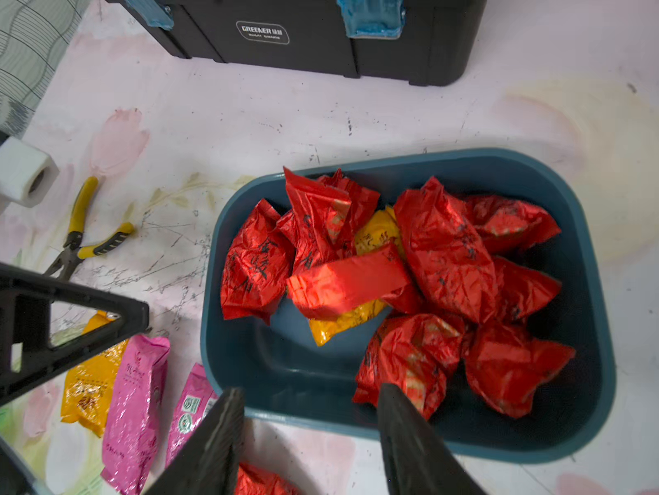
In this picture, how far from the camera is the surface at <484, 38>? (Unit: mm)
I'd say 274 mm.
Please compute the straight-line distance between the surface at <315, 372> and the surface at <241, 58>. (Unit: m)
About 0.345 m, straight-line.
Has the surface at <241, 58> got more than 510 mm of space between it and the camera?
No
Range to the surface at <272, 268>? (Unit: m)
0.233 m or so.
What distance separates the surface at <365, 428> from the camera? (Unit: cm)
Maybe 16.4 cm.
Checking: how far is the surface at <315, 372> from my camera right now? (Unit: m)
The depth is 0.242 m.
